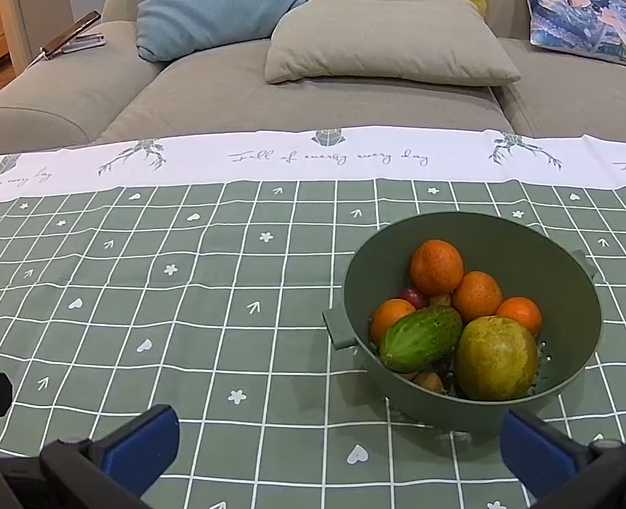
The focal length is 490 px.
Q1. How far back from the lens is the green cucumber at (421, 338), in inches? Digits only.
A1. 11.8

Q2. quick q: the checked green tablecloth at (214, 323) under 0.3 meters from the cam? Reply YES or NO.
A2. NO

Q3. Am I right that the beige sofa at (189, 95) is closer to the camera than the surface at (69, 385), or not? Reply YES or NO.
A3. NO

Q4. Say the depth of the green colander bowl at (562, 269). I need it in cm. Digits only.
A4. 37.7

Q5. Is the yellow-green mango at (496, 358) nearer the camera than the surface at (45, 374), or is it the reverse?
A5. yellow-green mango at (496, 358)

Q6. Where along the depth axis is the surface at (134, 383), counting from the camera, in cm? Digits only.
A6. 39.9

